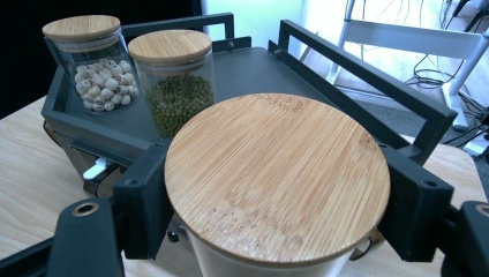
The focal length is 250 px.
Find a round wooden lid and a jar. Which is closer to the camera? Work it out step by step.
Round wooden lid: at (277, 180), depth ~ 6.8 cm
Jar: at (170, 54), depth ~ 18.4 cm
Compare the depths: 6.8 < 18.4
Closer to the camera: round wooden lid
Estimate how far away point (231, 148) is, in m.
0.078
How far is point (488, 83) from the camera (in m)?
1.765
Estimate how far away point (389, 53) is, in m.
2.088
